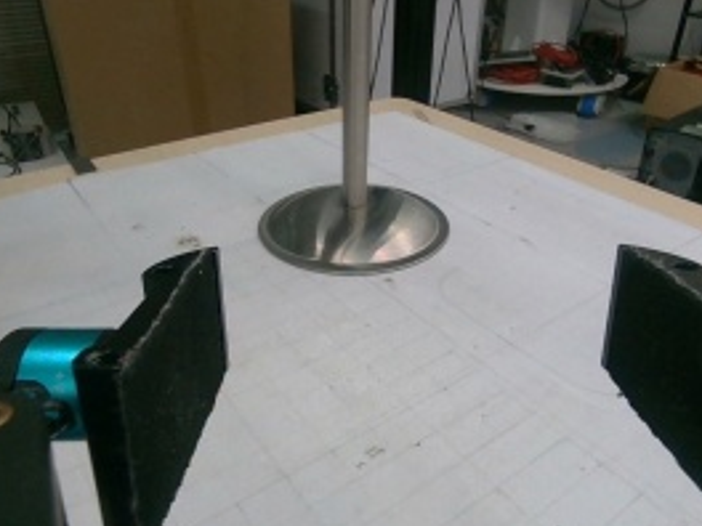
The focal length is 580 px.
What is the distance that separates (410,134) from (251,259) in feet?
1.016

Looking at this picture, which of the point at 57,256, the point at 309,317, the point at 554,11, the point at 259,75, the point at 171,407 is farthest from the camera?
the point at 554,11

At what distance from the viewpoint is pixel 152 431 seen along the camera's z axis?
74 millimetres

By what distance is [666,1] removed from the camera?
3.206m

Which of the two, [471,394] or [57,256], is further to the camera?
[57,256]

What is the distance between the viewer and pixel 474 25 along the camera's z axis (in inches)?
97.76

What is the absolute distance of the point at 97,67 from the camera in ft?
5.441

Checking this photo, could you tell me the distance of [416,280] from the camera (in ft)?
1.278

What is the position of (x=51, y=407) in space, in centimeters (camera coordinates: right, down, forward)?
(-3.6, 1.8, 7.0)

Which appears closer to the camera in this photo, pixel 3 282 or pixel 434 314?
pixel 434 314

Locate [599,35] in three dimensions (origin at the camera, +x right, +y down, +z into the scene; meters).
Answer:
(1.425, -1.302, 3.281)

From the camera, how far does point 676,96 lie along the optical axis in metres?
2.563

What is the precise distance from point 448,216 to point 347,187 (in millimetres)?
92

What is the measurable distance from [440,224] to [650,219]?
0.569 feet

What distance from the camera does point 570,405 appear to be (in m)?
0.288

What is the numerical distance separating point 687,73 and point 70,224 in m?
2.893

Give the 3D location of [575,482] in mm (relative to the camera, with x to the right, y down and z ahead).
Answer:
(98, 95, 248)

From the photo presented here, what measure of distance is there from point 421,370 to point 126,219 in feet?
0.939

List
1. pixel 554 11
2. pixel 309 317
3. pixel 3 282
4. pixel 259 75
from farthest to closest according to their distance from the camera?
pixel 554 11 > pixel 259 75 > pixel 3 282 > pixel 309 317

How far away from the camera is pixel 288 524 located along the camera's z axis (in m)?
0.233

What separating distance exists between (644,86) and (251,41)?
230.2cm

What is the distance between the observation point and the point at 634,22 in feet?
10.977
